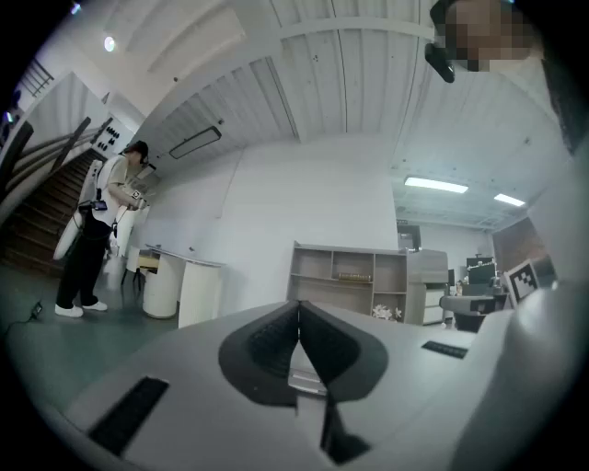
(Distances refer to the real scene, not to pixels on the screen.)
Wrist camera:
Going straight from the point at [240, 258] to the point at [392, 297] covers 142.7 cm.
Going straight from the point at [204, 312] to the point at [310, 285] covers 91.1 cm.
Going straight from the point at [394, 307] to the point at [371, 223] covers 72.5 cm.
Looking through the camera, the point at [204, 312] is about 93.6 cm away.
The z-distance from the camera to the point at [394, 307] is 87.1 cm.
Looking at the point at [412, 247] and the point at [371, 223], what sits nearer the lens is the point at [371, 223].
